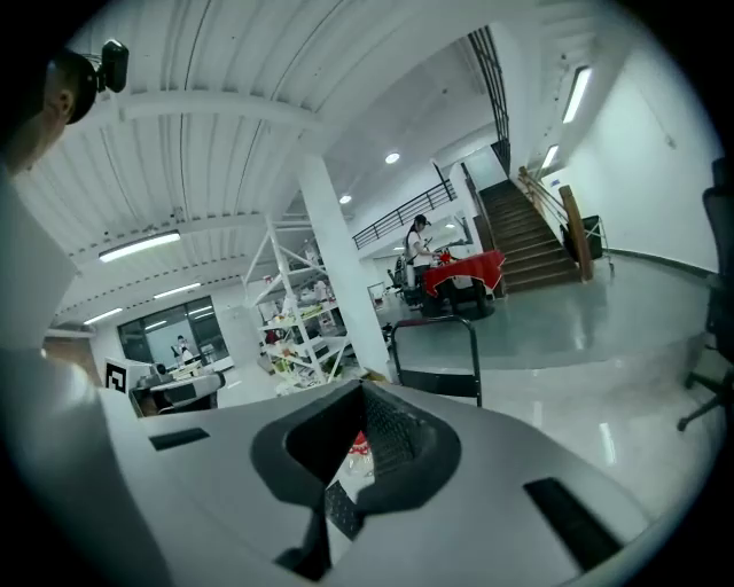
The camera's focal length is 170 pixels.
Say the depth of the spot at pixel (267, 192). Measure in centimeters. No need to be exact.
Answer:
216 centimeters
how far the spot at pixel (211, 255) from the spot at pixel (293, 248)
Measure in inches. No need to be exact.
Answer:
114 inches
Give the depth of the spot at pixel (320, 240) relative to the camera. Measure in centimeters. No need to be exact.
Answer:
164 centimeters
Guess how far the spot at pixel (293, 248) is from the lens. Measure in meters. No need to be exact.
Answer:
1.93 meters
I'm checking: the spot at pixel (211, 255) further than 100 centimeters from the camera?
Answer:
Yes
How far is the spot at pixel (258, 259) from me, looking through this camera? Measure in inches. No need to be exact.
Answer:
74 inches
